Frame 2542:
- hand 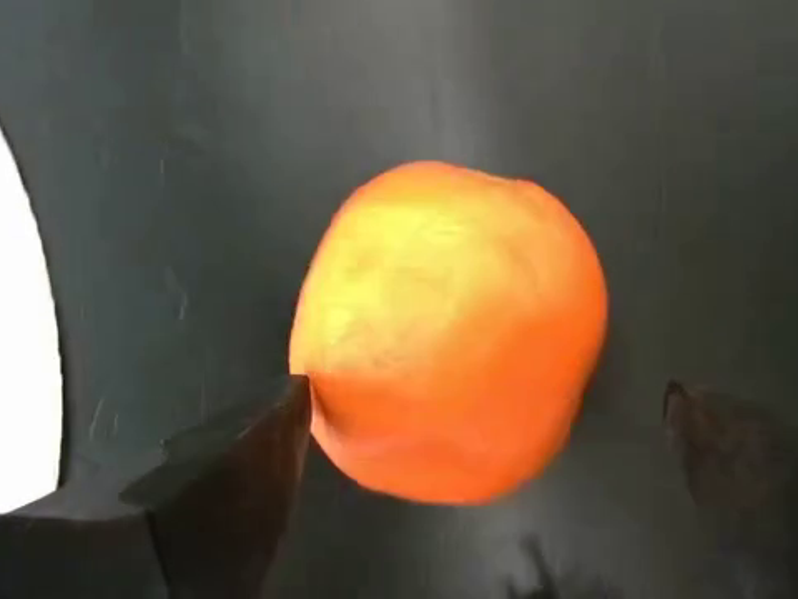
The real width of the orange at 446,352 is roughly 6.0 cm.
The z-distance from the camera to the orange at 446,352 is 9.4 cm.
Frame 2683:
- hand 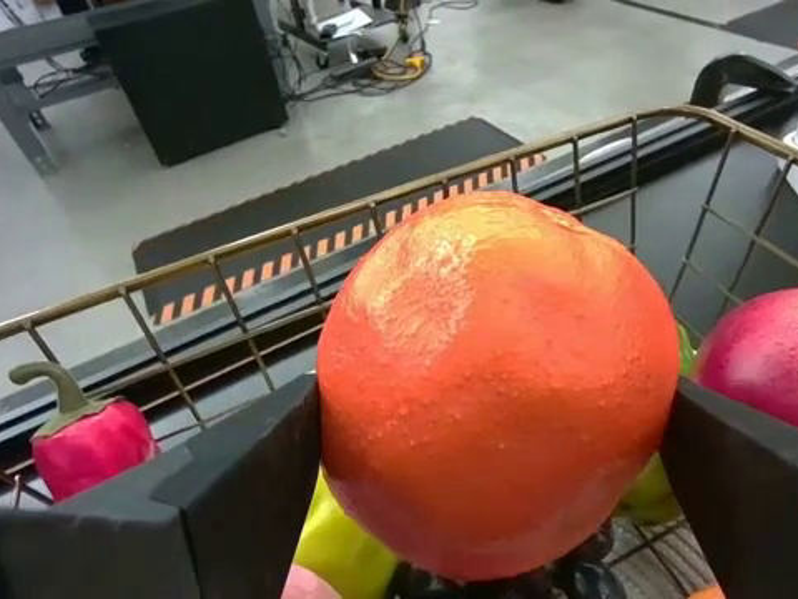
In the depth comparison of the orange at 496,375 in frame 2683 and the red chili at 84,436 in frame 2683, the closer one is the orange.
